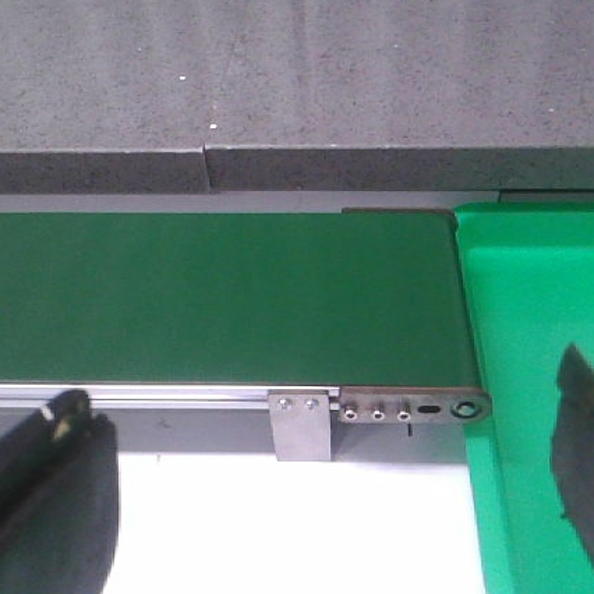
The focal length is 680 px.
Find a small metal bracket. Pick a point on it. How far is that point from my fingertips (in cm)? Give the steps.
Where the fingertips would meet: pixel (332, 433), depth ≈ 11.7 cm
Small metal bracket: pixel (299, 413), depth ≈ 38.2 cm
Ahead = object depth − fingertip depth = 38.2 − 11.7 = 26.5 cm
Right of the fingertips ≈ -1.2 cm
Down from the fingertips ≈ 6.2 cm
Distance = √(ahead² + right² + down²) = √(26.5² + (-1.2)² + 6.2²) = 27.2 cm
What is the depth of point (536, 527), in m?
0.380
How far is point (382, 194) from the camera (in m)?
0.529
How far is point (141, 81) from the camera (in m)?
0.585
